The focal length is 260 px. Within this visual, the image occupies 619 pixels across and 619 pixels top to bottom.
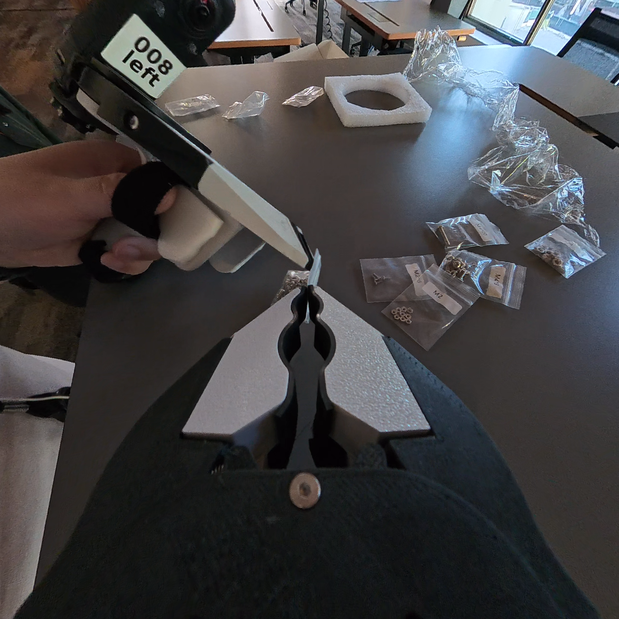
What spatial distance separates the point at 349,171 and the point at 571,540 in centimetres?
31.5

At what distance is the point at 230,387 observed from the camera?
0.076 meters

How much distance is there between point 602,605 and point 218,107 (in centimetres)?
52.4

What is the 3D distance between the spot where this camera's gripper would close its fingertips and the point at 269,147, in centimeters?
23.1

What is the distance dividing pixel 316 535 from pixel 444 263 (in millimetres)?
214

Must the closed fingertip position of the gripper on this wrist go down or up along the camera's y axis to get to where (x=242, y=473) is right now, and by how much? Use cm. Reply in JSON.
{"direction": "down", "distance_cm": 4.6}

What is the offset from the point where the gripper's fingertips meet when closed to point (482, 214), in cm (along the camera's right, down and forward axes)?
(16.8, -7.9, 9.7)

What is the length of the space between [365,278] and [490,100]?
372mm

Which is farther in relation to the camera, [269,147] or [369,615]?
[269,147]

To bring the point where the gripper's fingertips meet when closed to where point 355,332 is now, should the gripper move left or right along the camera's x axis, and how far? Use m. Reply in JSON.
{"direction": "right", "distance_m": 0.019}

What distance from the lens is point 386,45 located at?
2055mm

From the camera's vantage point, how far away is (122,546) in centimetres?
4.3

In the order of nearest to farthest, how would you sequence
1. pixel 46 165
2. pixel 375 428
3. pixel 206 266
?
pixel 375 428 < pixel 46 165 < pixel 206 266

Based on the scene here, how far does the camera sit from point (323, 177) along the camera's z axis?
27.3 centimetres

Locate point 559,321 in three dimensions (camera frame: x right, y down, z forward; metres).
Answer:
(0.183, 0.009, 0.190)

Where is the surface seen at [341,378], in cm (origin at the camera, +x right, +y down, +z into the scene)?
(1.0, 2.1, 7.9)

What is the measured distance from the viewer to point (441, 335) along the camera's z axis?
18.2 cm

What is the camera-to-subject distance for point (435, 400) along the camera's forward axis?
0.072 m

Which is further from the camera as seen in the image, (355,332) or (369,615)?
(355,332)

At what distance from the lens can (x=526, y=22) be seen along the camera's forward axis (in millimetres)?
2989

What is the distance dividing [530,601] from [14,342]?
6.364 ft

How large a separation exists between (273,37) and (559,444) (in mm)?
2514

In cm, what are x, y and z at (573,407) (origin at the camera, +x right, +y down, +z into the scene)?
(16.1, 6.0, 15.9)

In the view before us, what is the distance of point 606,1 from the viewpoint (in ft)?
7.787

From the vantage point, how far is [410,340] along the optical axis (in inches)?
7.11

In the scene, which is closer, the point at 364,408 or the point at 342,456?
the point at 364,408

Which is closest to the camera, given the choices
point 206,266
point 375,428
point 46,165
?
point 375,428
